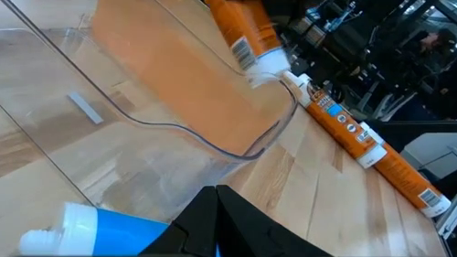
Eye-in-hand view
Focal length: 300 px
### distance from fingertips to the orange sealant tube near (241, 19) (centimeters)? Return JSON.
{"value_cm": 23.9}

